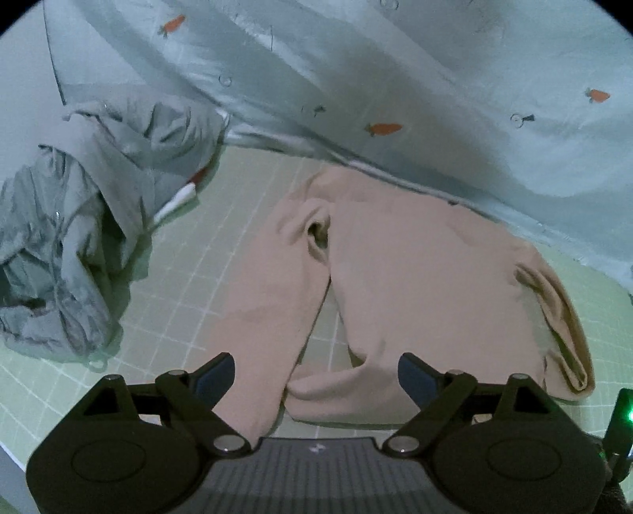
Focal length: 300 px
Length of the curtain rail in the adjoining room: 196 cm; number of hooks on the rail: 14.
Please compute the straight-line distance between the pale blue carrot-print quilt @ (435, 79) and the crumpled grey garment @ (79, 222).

20.8 in

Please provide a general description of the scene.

Two items of clothing, one spread out and one bunched up, rest on a pale green surface with a grid of light lines. A pale blue fabric with a small printed pattern extends across the top, and a dark two-jawed gripper occupies the bottom of the view.

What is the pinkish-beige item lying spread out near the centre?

A long-sleeved top

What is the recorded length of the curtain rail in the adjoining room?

196 cm

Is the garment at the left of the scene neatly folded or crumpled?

It is crumpled into a loose heap.

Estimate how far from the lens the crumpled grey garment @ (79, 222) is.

9.1 in

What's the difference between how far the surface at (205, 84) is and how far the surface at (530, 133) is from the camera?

3.4 in

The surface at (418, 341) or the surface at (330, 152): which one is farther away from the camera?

the surface at (330, 152)

